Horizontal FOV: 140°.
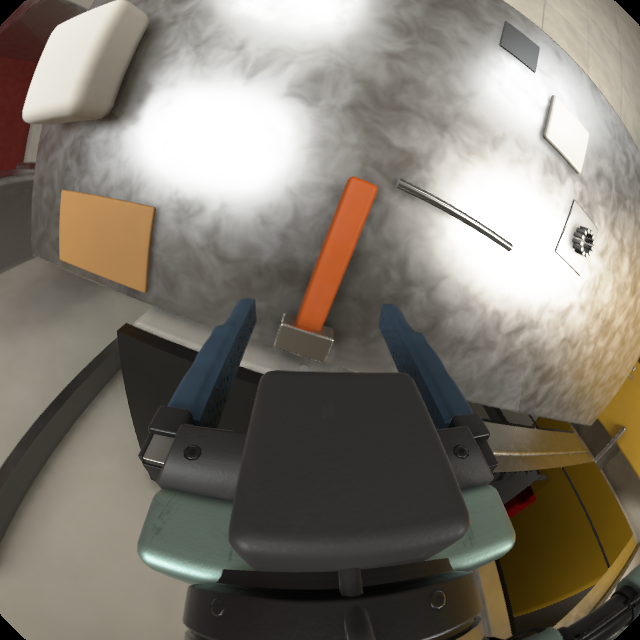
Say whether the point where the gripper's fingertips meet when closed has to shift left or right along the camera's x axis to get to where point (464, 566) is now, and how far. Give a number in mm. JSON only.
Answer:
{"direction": "right", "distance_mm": 29}

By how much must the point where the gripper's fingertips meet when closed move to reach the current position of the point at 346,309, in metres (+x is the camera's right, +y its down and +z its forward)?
(0.046, -0.013, 0.279)

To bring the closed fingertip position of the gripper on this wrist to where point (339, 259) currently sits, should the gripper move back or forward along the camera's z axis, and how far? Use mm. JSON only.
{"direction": "forward", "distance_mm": 199}

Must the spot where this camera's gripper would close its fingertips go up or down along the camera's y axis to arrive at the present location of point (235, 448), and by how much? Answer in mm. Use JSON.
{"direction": "down", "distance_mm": 36}

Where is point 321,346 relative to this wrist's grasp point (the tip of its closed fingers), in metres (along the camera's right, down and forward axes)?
(0.003, 0.047, 0.251)

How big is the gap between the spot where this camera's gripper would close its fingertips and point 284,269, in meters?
0.267

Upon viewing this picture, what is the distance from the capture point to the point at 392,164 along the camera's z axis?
0.336m

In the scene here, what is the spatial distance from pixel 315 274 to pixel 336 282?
0.109ft

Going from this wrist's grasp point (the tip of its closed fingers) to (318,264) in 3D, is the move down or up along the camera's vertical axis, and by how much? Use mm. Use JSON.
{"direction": "up", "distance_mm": 76}

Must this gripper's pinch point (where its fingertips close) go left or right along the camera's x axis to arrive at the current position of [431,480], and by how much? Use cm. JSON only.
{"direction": "right", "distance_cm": 1.6}

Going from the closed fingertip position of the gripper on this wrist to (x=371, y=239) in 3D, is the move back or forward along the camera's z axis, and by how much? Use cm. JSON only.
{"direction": "forward", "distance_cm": 22.3}

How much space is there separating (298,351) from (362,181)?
0.278 metres

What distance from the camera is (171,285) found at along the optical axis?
0.432 metres

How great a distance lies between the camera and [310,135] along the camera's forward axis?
0.320 metres

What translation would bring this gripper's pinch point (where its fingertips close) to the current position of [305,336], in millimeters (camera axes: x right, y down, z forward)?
(-22, 31, 243)

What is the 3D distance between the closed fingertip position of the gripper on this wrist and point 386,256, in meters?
0.276

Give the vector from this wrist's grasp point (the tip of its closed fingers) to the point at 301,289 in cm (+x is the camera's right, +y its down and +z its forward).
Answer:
(-3.0, -4.6, 26.4)

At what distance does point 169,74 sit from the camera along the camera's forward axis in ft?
0.824

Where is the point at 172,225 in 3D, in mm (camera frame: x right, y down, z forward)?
(-254, -163, 382)

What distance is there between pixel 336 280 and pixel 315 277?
0.102 ft
